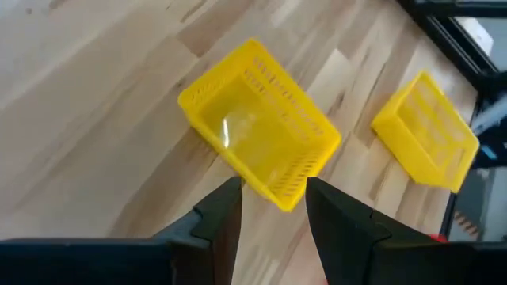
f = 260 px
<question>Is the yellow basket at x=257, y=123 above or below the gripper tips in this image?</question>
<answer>above</answer>
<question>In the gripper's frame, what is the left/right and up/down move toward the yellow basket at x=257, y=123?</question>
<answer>0.8 cm to the left, then 2.9 cm down</answer>
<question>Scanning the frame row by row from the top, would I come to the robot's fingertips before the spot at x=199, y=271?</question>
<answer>yes</answer>
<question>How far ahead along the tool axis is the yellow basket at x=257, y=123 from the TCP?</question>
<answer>around 21.6 cm</answer>
